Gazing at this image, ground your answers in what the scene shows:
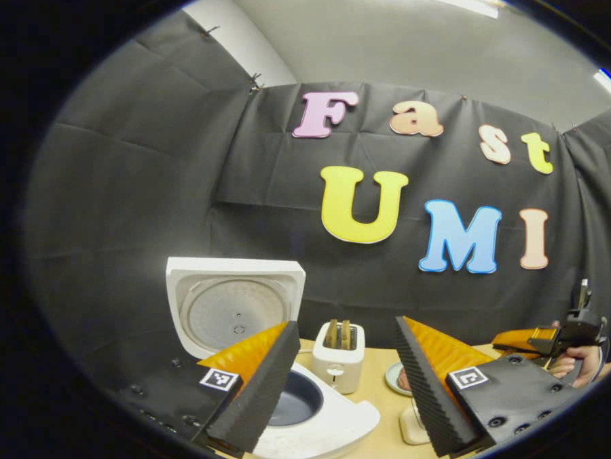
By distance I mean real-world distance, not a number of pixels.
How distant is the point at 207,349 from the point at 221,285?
180 millimetres

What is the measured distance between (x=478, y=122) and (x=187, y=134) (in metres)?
1.361

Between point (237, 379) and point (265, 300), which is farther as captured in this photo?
point (265, 300)

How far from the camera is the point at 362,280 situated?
2.662 feet

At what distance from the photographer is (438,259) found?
722mm

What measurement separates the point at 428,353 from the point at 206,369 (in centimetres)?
11.2

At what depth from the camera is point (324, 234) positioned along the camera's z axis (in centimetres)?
86.8

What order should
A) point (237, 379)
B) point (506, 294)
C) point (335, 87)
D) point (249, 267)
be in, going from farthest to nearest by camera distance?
1. point (335, 87)
2. point (506, 294)
3. point (249, 267)
4. point (237, 379)

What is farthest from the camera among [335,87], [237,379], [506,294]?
[335,87]

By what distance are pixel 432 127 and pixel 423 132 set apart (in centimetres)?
5.6

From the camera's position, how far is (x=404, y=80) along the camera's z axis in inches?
70.29

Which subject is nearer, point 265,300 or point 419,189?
point 265,300

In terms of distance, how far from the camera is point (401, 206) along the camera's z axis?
2.597 feet

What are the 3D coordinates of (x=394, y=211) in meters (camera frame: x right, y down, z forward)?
(0.344, -0.083, 0.794)

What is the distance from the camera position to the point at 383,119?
0.850m

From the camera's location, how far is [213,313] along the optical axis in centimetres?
33.3

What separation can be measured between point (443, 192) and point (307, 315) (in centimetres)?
82.2

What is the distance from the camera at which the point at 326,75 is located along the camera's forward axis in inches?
83.77

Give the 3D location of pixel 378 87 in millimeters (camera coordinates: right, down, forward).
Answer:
(340, -862, 870)

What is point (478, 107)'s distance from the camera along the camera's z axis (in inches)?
26.56

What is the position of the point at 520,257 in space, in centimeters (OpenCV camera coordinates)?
(90.0, 13.8, 57.4)

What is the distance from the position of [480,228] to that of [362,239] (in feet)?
1.667
